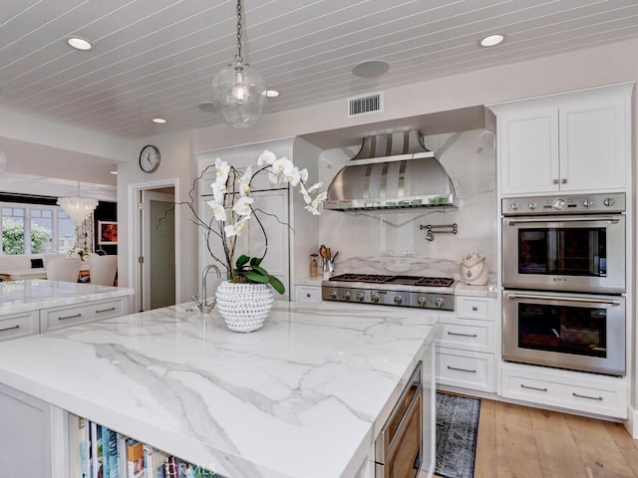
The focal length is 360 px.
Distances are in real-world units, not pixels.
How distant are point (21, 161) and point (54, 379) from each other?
5.84 meters

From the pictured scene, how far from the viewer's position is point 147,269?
15.7ft

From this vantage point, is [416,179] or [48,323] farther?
[416,179]

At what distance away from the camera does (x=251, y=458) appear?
0.66 metres

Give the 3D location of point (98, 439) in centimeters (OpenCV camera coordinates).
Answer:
(-65, 59, 106)

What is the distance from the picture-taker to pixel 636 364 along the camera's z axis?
229 centimetres

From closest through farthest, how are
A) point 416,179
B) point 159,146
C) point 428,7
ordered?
point 428,7, point 416,179, point 159,146

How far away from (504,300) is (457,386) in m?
0.83

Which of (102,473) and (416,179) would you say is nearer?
(102,473)

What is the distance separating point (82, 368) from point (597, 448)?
276 cm

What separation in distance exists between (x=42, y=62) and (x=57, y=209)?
27.4ft

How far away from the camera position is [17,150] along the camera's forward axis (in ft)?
14.8

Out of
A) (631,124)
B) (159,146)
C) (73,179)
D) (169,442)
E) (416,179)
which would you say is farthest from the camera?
(73,179)

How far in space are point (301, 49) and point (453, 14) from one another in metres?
0.95

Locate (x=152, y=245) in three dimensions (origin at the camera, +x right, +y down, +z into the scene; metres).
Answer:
(-2.28, 0.09, 4.86)

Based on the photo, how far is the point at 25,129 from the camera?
11.9 ft

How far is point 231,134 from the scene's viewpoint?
3795mm

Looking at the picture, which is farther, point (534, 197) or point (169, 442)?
point (534, 197)

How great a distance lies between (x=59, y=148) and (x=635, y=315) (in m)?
5.40

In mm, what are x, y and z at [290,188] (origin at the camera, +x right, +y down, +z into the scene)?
(-285, -504, 3572)

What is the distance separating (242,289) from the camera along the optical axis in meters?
1.46

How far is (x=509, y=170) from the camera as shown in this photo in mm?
2652

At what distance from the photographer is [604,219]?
2.36 meters
